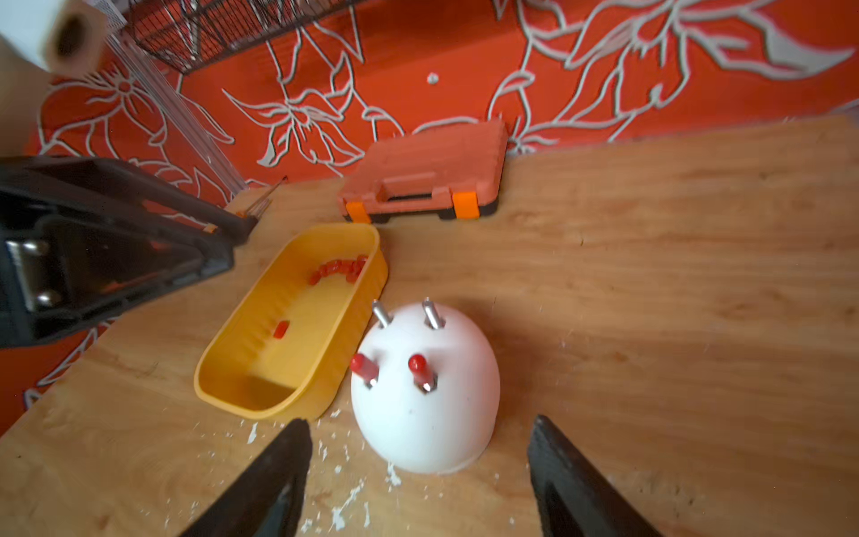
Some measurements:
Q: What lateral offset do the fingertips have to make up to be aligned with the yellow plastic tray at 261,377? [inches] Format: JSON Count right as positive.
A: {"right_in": -8.1}
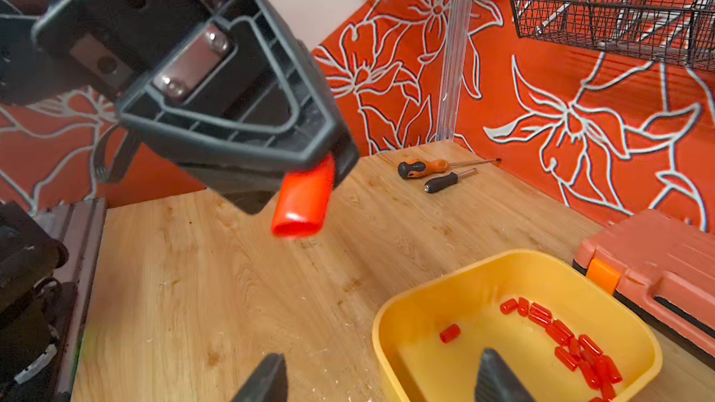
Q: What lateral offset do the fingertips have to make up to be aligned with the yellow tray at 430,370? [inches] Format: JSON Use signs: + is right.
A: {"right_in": 1.8}
